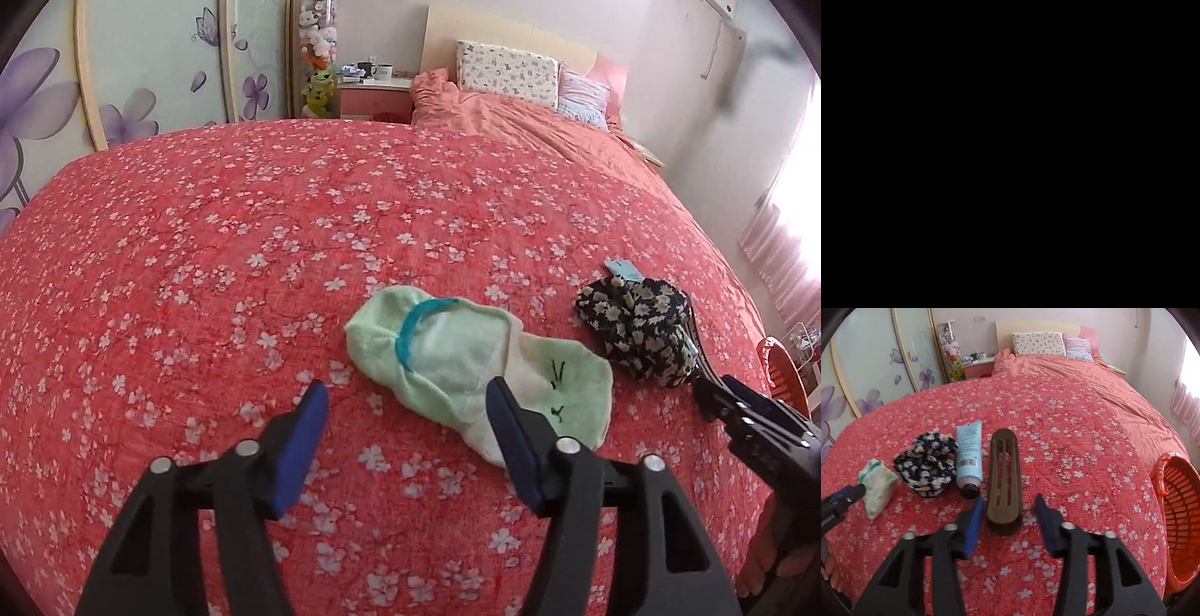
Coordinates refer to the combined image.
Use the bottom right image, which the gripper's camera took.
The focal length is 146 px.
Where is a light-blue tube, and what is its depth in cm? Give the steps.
Pixel: (969, 453)
Edges: (956, 460), (982, 459)
Size in the image = √((982 - 956)² + (460 - 459)²) = 26 px
Real size ≈ 2.6 cm
Distance from the camera = focal length × real size / size in the image = 146 × 2.6 / 26 = 14.6 cm
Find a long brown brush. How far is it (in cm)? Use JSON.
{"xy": [1004, 473], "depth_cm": 12.5}
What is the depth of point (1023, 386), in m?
0.274
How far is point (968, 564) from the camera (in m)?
0.095
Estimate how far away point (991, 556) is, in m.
0.099
